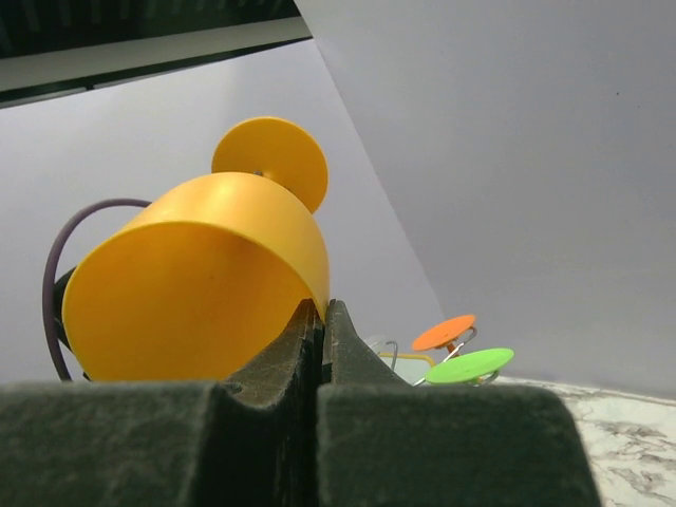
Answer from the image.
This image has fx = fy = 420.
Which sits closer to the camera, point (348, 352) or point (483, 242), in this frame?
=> Point (348, 352)
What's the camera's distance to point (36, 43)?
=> ~2256 millimeters
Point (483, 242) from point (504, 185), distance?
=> ~143 millimeters
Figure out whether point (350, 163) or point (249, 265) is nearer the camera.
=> Point (249, 265)
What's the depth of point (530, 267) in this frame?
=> ~786 millimeters
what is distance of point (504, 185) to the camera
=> ~752 millimeters
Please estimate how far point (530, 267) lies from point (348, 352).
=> ~780 millimeters
